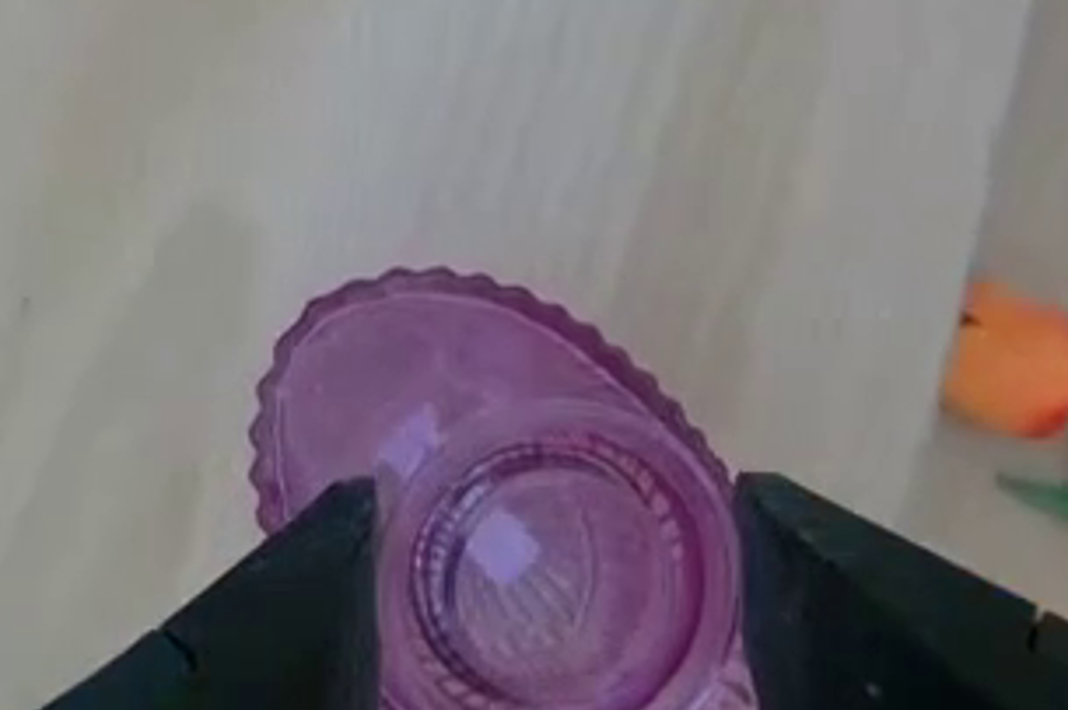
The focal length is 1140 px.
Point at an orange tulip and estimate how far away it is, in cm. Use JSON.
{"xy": [1031, 355], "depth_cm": 30.6}
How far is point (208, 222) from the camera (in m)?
0.195
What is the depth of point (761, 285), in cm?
19.5
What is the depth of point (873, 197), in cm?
19.5
